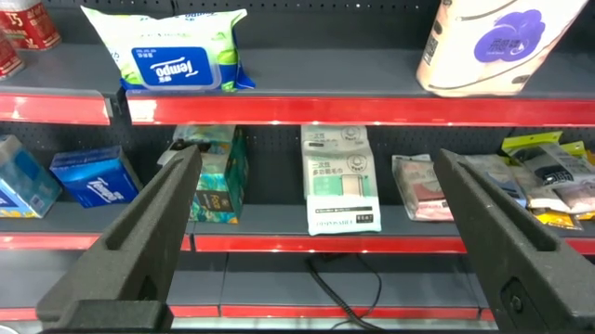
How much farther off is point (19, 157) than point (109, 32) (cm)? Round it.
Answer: 30 centimeters
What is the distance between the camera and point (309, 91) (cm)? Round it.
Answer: 44 centimeters
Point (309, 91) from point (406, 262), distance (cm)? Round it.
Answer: 88 centimeters
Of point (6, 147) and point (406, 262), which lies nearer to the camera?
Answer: point (6, 147)
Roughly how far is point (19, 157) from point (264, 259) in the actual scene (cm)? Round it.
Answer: 72 centimeters
